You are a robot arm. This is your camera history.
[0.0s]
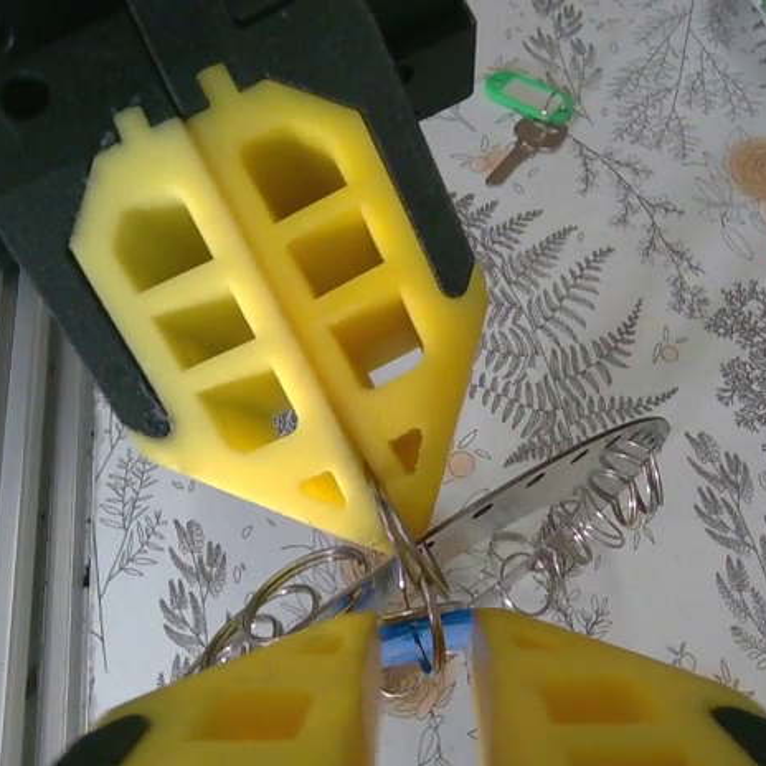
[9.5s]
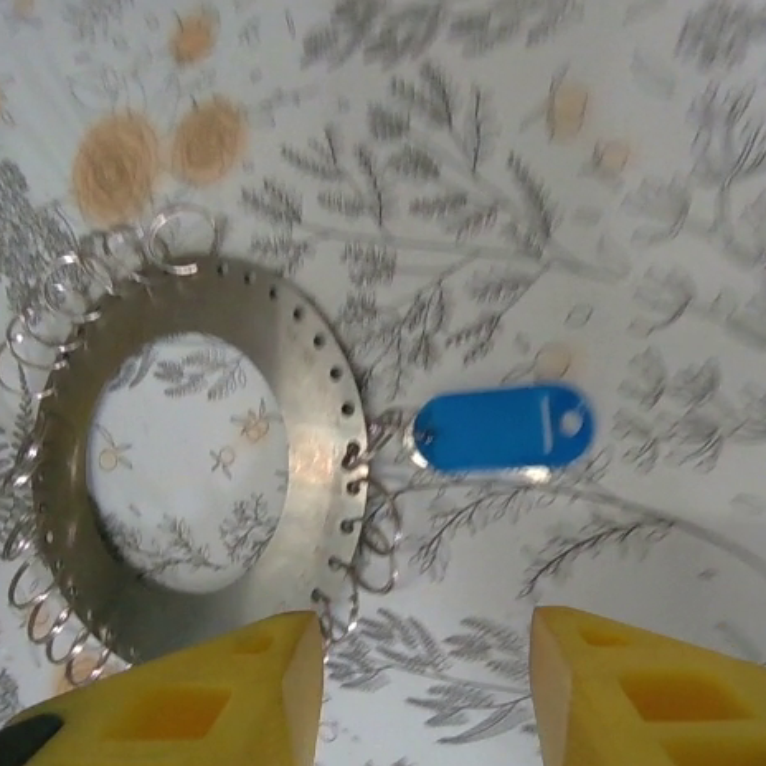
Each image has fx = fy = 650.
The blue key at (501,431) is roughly 2 centimetres across.
